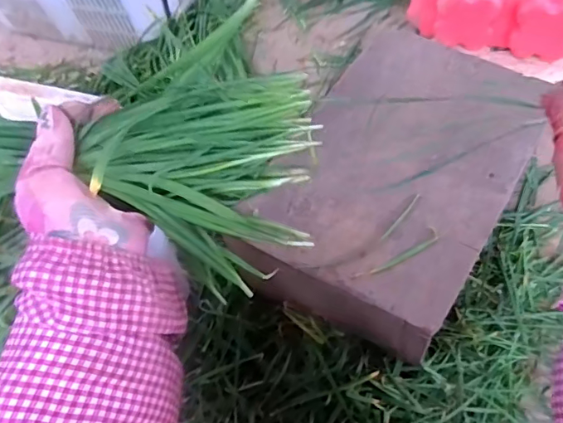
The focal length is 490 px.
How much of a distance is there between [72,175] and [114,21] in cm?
82.5

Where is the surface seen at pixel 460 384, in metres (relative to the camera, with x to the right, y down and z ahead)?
(0.237, 0.229, 0.599)

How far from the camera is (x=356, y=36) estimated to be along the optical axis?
3.582 ft

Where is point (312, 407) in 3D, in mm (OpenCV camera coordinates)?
(40, 249, 597)

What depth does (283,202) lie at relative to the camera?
62.1cm

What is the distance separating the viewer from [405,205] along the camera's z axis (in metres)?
0.59

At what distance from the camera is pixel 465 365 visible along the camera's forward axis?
62.9cm

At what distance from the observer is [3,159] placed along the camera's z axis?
0.34 meters

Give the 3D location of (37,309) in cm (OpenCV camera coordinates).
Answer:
(-13.5, 5.7, 29.3)

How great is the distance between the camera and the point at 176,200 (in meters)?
0.36

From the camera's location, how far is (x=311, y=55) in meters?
1.08

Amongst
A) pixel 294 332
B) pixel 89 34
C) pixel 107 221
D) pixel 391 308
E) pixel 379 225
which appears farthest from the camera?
pixel 89 34

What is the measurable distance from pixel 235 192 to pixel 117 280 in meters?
0.11

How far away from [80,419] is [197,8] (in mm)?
976

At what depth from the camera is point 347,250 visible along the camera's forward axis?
1.868ft

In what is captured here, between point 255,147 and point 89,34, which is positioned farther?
point 89,34

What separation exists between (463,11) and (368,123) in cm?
36.3

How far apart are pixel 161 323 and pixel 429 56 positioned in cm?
59.0

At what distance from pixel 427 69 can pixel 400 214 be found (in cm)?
25.9

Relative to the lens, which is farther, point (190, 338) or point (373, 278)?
point (190, 338)

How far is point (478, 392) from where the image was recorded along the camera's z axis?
593 millimetres

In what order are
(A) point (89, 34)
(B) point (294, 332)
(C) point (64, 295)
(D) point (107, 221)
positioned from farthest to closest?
(A) point (89, 34) → (B) point (294, 332) → (D) point (107, 221) → (C) point (64, 295)

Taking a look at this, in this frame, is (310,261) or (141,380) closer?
(141,380)
